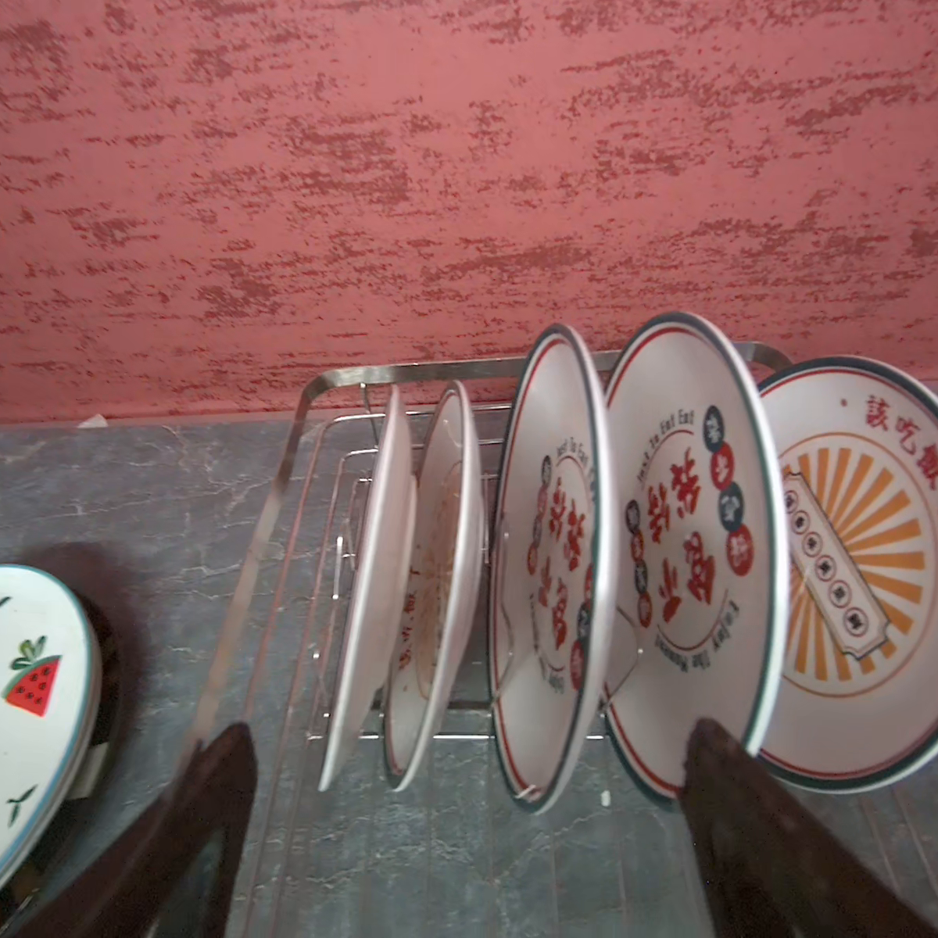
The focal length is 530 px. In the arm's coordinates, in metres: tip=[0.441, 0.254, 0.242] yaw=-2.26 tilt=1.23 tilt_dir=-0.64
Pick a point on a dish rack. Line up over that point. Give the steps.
Dish rack: at (364, 857)
Going straight down, the gripper lands at: (523, 909)
Gap right in the picture: about -0.081 m
Gap up in the picture: about 0.020 m
Picture right, in the arm's axes = (cos(yaw), sin(yaw)) = (cos(-2.26), sin(-2.26)) = (-0.636, -0.772)
Picture up, in the arm's axes = (-sin(yaw), cos(yaw)) = (0.772, -0.636)
Move = gap right * picture right + gap up * picture up = -0.081 * (-0.636, -0.772) + 0.020 * (0.772, -0.636) = (0.067, 0.050) m
Goal = tip + move = (0.441, 0.254) + (0.067, 0.050) = (0.508, 0.304) m
Length of the move = sqrt(0.067^2 + 0.050^2) = 0.084 m
Lined up to begin with (within 0.02 m)? 0.084 >= 0.02, so no
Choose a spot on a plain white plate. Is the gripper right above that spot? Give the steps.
Plain white plate: at (390, 499)
Going straight down, the gripper lands at: (523, 909)
Gap right in the picture: about -0.034 m
Gap up in the picture: about 0.096 m
Picture right, in the arm's axes = (cos(yaw), sin(yaw)) = (cos(-2.26), sin(-2.26)) = (-0.636, -0.772)
Picture up, in the arm's axes = (-sin(yaw), cos(yaw)) = (0.772, -0.636)
Move = gap right * picture right + gap up * picture up = -0.034 * (-0.636, -0.772) + 0.096 * (0.772, -0.636) = (0.096, -0.035) m
Goal = tip + move = (0.441, 0.254) + (0.096, -0.035) = (0.537, 0.219) m
Length of the move = sqrt(0.096^2 + (-0.035)^2) = 0.102 m
Lined up (within 0.02 m)? 0.102 >= 0.02, so no
